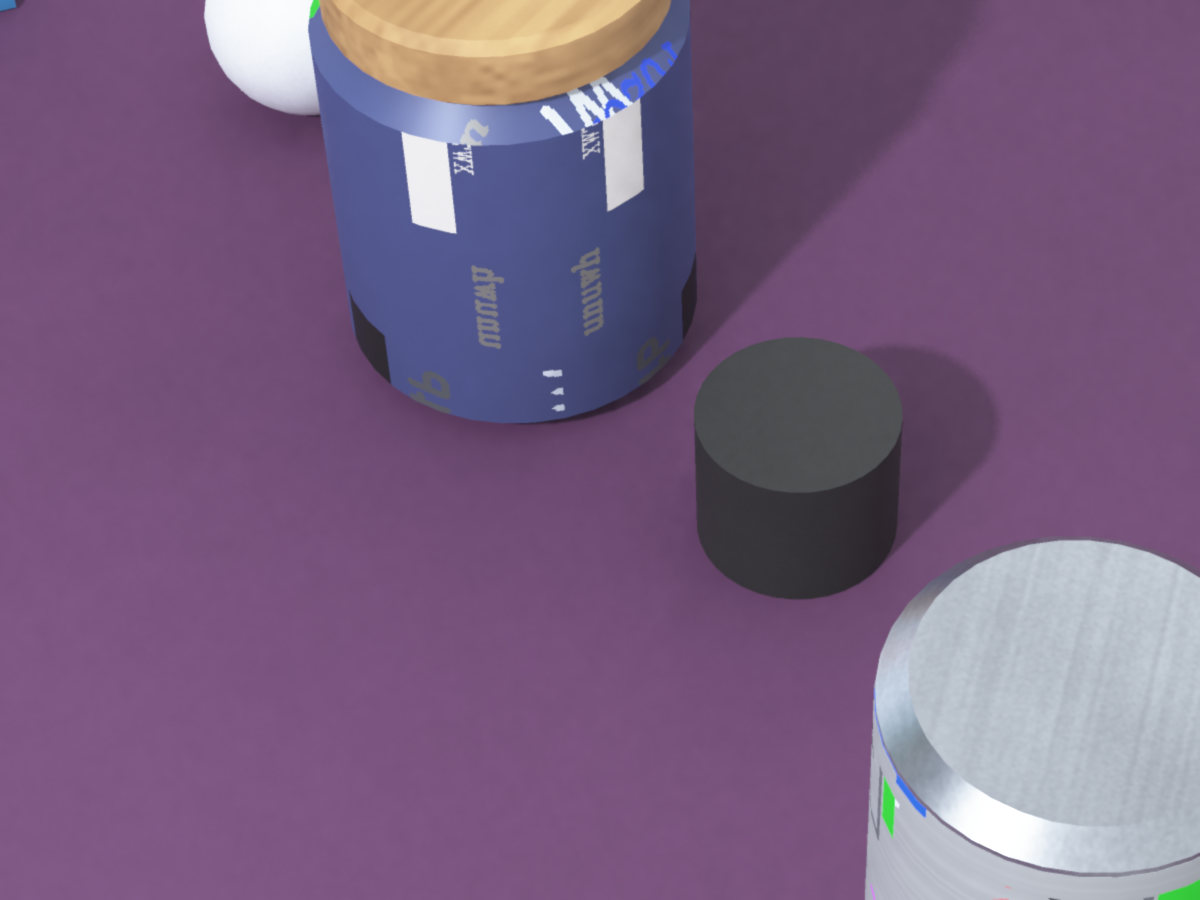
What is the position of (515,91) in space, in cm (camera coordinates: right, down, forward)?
(-1.5, -6.2, 52.7)

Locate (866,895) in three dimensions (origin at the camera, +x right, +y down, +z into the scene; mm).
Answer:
(37, 62, 421)

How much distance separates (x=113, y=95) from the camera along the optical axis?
2.177 feet

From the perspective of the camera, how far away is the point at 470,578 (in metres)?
0.571

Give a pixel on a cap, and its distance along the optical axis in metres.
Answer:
[797,467], 0.545 metres

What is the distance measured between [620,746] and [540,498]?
60 mm

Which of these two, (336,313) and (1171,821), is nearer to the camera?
(1171,821)

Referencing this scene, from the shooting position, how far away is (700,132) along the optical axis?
0.648m

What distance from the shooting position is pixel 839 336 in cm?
60.8

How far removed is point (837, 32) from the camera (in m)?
0.667

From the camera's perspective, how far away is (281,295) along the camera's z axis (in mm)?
621

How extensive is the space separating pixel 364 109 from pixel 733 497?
9.6 cm

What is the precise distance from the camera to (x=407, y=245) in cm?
55.9

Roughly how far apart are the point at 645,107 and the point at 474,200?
1.36 inches

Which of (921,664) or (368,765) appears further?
(368,765)

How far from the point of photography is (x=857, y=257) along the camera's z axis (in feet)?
2.040

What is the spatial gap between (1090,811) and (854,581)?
0.640ft

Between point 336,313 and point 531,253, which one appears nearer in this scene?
point 531,253
